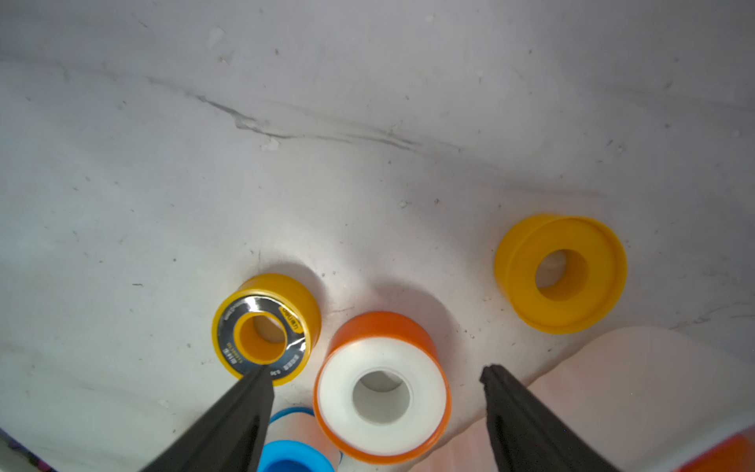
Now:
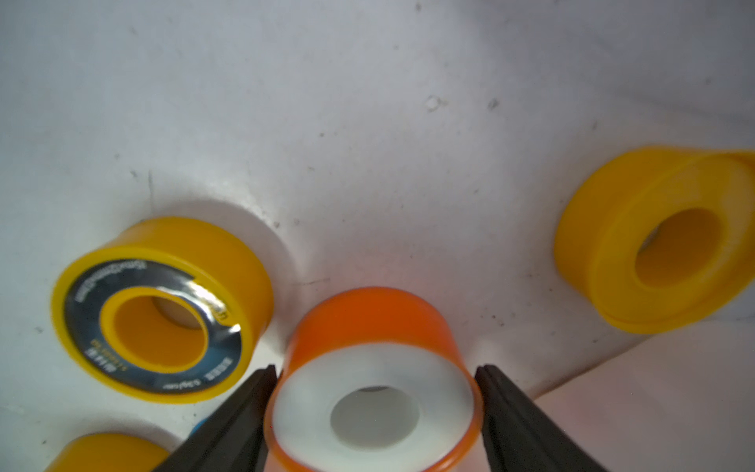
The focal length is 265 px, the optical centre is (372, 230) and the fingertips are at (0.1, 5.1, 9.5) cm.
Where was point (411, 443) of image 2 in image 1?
[407, 419]
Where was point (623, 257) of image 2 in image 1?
[526, 280]
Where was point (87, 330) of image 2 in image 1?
[226, 337]
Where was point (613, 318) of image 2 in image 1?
[533, 322]
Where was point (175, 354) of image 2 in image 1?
[269, 353]
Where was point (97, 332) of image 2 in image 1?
[231, 339]
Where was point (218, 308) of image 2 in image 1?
[292, 321]
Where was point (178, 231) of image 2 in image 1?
[271, 280]
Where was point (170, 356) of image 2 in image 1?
[265, 354]
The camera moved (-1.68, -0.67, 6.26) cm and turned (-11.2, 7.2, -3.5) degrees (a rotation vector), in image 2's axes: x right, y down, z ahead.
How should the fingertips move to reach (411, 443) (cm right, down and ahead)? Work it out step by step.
Same point in image 1: (407, 419)
Lens distortion: small
Corrected for the turn = (407, 419) rotated by (11.2, -7.2, 3.5) degrees = (363, 349)
Shift in y = 349 - 443 = -94 px
Pixels from centre = 349 - 230 = 119 px
Depth = (focal length × move down - pixels from centre × move ahead) / shift = (265 × (-0.67) - 119 × 6.26) / (-94) = (-177.55 - 744.94) / (-94) = -922.49 / (-94) = 9.8 cm
Right of the camera ≈ 1.5 cm
Down from the camera ≈ 7.4 cm
Offset = (right, down, depth) - fingertips = (1.5, 7.4, 9.8) - (0.1, 5.1, 9.5) = (1.4, 2.3, 0.3) cm
Between the fingers? no
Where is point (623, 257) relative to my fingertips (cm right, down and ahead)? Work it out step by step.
Same point in image 1: (526, 280)
Lens distortion: small
Corrected for the turn = (526, 280) rotated by (11.2, -7.2, 3.5) degrees = (480, 234)
Shift in x = 480 - 623 = -143 px
Pixels from centre = 480 - 372 = 108 px
Depth = (focal length × move right - pixels from centre × move ahead) / shift = (265 × (-1.68) - 108 × 6.26) / (-143) = (-445.2 - 676.08) / (-143) = -1121.28 / (-143) = 7.8 cm
Right of the camera = (x - centre x) × depth / focal length = (623 - 372) × 7.8 / 265 = 7.4 cm
Down from the camera = (y - centre y) × depth / focal length = (257 - 230) × 7.8 / 265 = 0.8 cm
Offset = (right, down, depth) - fingertips = (7.4, 0.8, 7.8) - (0.1, 5.1, 9.5) = (7.3, -4.3, -1.7) cm
Between the fingers? no
